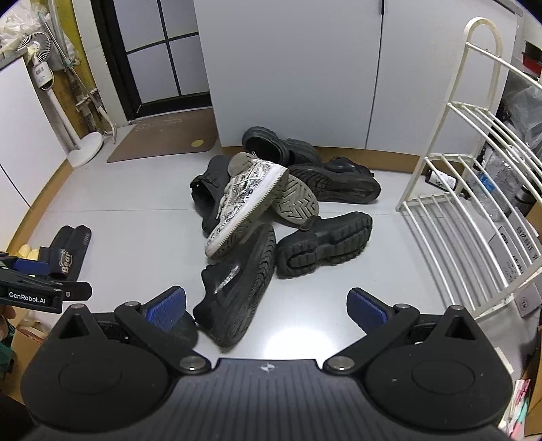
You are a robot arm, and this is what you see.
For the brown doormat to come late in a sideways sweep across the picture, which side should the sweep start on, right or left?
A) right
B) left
A)
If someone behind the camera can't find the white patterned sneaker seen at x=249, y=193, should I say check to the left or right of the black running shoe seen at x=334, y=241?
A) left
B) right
A)
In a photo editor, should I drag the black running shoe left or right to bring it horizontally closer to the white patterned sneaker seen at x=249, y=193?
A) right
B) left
B)
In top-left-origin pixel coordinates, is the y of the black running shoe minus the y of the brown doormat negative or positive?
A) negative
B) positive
B)
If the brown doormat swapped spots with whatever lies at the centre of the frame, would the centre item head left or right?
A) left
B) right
A)
